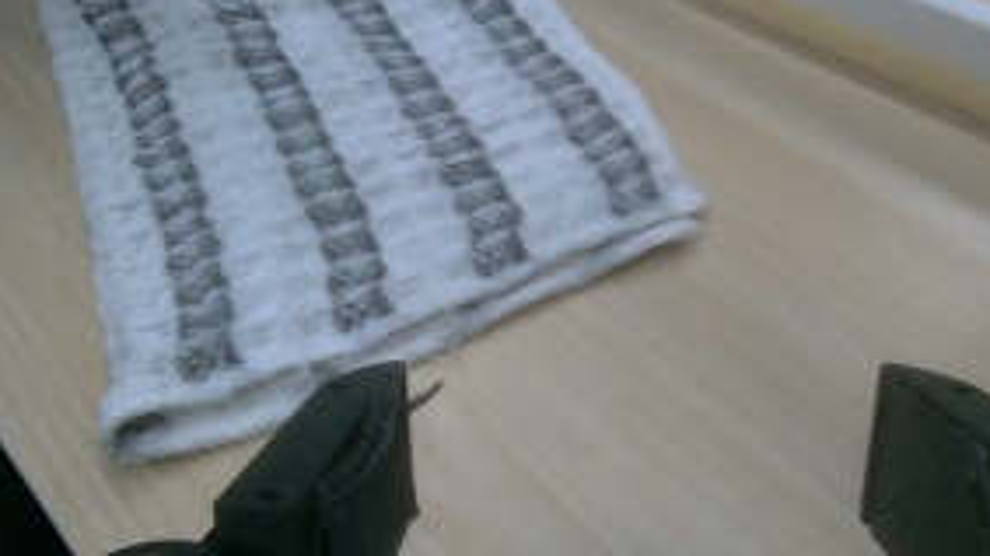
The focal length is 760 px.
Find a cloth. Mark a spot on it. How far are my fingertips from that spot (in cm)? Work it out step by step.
Where the fingertips would meet: at (629, 404), depth ≈ 11.2 cm
Cloth: at (376, 162), depth ≈ 19.0 cm
Forward = object depth − fingertip depth = 19.0 − 11.2 = 7.8 cm
Right of the fingertips ≈ -5.7 cm
Down from the fingertips ≈ -5.6 cm
Straight-line distance = √(forward² + right² + down²) = √(7.8² + (-5.7)² + (-5.6)²) = 11.2 cm
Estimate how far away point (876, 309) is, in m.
0.176
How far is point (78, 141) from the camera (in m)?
0.200
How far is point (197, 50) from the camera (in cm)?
21.6
